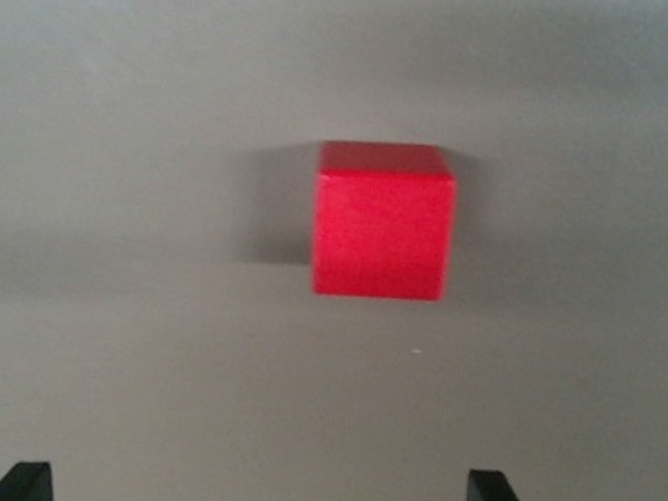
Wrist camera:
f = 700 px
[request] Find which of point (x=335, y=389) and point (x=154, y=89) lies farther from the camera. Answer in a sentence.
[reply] Depth comparison of point (x=335, y=389) and point (x=154, y=89): the farther is point (x=335, y=389).
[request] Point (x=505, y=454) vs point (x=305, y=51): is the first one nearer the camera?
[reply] Nope.
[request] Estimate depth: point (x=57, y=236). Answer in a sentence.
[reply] The picture puts point (x=57, y=236) at a depth of 0.313 m.
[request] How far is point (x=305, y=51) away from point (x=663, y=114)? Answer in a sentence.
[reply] Point (x=305, y=51) and point (x=663, y=114) are 0.150 m apart.
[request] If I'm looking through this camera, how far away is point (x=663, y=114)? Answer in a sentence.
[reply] From the look of it, point (x=663, y=114) is 0.293 m from the camera.
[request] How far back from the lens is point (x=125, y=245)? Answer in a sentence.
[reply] Relative to the camera, point (x=125, y=245) sits at a depth of 0.314 m.
